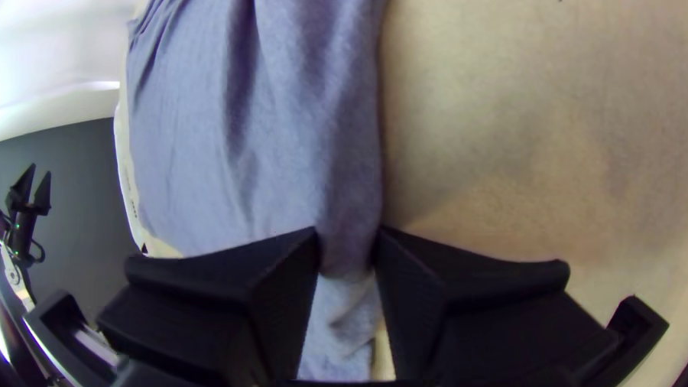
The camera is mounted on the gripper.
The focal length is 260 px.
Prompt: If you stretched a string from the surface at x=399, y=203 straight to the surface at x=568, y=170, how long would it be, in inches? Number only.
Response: 2.6

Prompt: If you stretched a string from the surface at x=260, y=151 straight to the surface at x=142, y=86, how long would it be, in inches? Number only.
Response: 13.1

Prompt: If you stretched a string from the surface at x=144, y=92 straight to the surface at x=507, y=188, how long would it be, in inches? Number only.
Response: 17.6

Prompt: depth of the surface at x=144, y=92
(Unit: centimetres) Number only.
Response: 29.2

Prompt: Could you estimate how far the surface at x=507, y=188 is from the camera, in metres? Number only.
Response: 0.077

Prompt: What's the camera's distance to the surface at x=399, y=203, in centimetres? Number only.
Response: 10.3

